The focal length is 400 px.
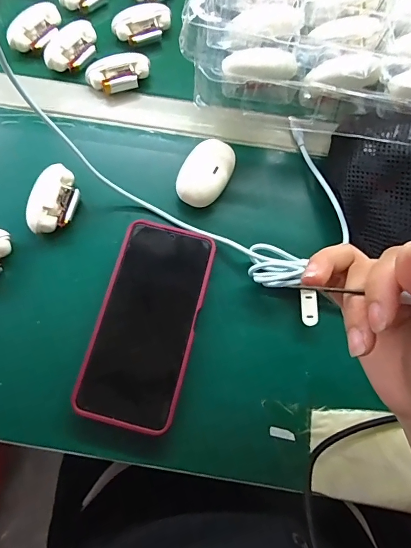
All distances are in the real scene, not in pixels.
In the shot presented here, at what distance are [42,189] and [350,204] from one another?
27.1cm

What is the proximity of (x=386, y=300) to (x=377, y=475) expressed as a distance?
0.626ft

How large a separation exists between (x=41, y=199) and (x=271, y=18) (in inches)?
10.56

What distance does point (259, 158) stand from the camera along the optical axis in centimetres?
40.1

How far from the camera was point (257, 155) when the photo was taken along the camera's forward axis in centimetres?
40.0

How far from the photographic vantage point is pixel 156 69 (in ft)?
1.37

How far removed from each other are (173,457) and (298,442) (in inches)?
3.90

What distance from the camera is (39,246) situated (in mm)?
356

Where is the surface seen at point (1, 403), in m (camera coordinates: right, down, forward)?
(-0.162, 0.102, 0.318)

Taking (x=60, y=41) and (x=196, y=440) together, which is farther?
(x=60, y=41)

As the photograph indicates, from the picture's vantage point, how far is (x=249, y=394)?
0.33 meters

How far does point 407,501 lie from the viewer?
0.32 metres

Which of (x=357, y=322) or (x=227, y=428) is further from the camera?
(x=227, y=428)

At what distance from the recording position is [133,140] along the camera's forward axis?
38.5 centimetres

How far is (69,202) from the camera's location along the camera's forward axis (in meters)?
0.35

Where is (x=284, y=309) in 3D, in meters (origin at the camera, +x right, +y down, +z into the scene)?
(0.068, 0.030, 0.346)

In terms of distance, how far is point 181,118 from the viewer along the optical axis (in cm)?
40.2

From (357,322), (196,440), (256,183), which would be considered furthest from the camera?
(256,183)

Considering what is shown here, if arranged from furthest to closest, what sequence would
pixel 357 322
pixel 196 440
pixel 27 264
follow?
1. pixel 27 264
2. pixel 196 440
3. pixel 357 322

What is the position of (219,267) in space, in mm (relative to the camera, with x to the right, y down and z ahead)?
(12, -7, 358)

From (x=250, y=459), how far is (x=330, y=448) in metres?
0.06

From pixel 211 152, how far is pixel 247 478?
27.3cm
